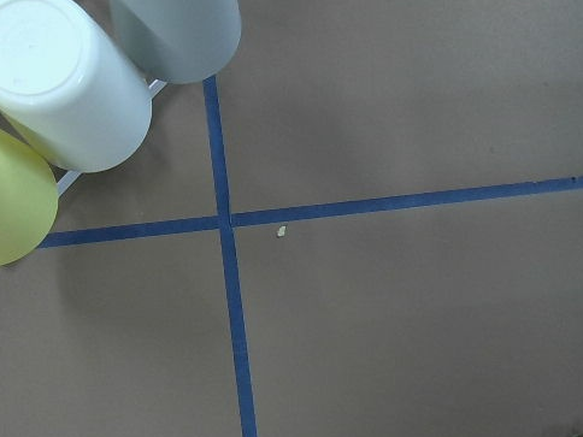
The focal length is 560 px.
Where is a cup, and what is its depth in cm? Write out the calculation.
Position in the image: (46, 64)
Opposite edges: (11, 123), (107, 36)
Size in pixels = √((107 - 11)² + (123 - 36)²) = 130 px
Real size ≈ 6.1 cm
Depth = focal length · real size / size in pixels = 560 · 6.1 / 130 = 26.3 cm
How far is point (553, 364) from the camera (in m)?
0.40
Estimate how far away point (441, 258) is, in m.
0.41
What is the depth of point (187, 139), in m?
0.40
